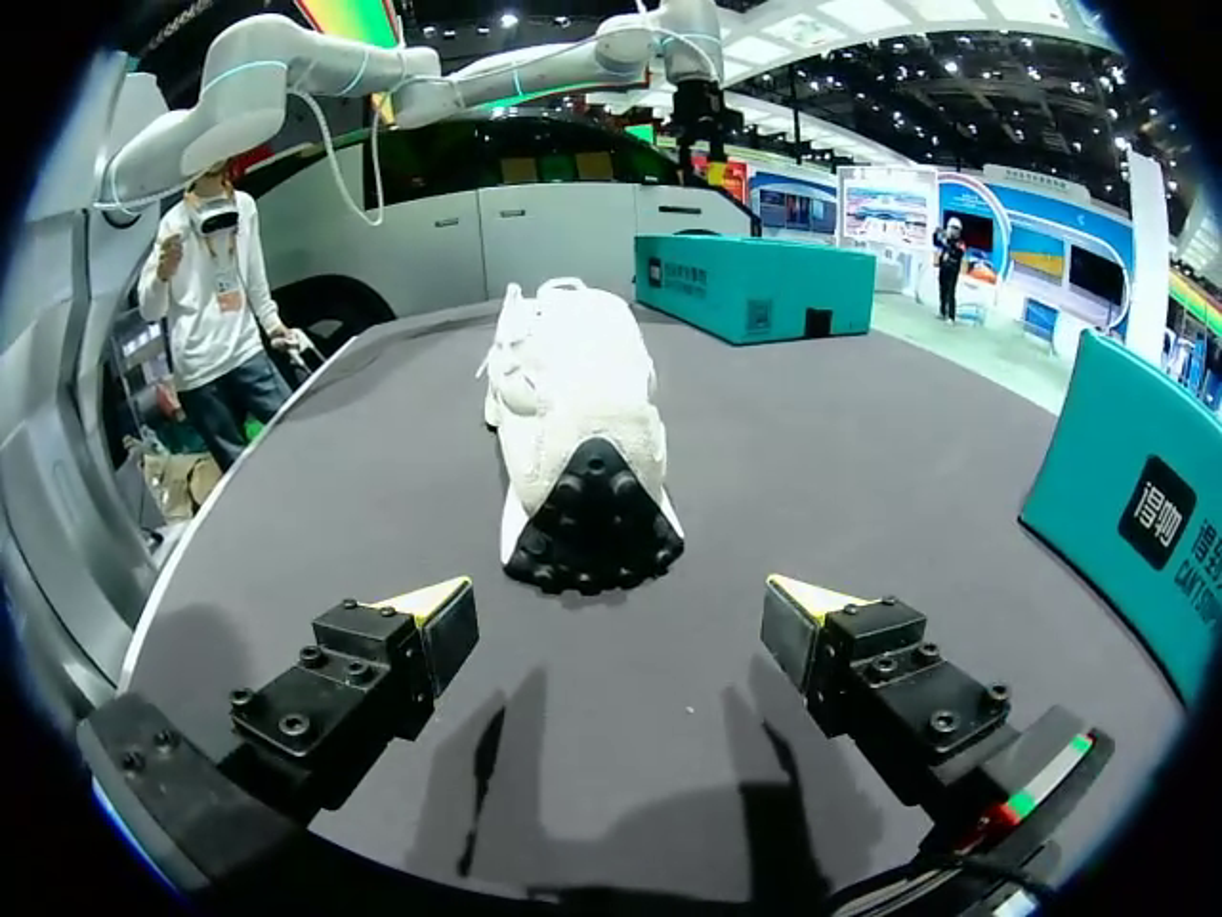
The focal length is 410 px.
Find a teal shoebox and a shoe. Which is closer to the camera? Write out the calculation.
Teal shoebox: pixel (749, 291), depth ≈ 47.7 cm
Shoe: pixel (592, 526), depth ≈ 15.9 cm
Depths: 15.9 < 47.7
Closer: shoe
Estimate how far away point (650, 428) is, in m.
0.162
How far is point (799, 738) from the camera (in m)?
0.106
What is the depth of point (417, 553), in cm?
20.3
